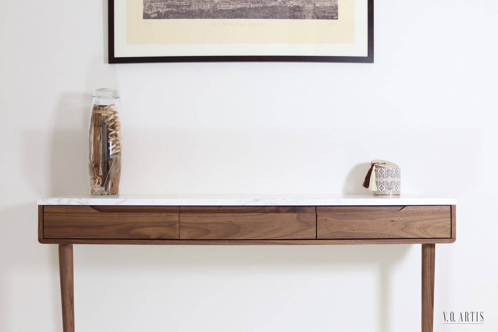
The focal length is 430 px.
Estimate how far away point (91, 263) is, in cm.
149.2
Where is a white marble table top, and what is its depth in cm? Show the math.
Location: (249, 201)
Edge pixels: (37, 201), (455, 201)
Span in the image = 455 - 37 = 418 px
Physical span ≈ 121.0 cm
Depth = focal length · physical span / span in the image = 430 · 121.0 / 418 = 124.5 cm
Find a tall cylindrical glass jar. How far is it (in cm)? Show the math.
Location: (105, 143)
Edge pixels: (104, 194), (105, 89)
Span in the image = √((105 - 104)² + (194 - 89)²) = 105 px
Physical span ≈ 32.8 cm
Depth = focal length · physical span / span in the image = 430 · 32.8 / 105 = 134.3 cm
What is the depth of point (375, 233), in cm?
121.4
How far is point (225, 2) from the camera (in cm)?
147.2
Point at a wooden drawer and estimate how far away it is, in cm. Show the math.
Location: (384, 222)
Edge pixels: (317, 222), (450, 221)
Span in the image = √((450 - 317)² + (222 - 221)²) = 133 px
Physical span ≈ 38.2 cm
Depth = focal length · physical span / span in the image = 430 · 38.2 / 133 = 123.5 cm
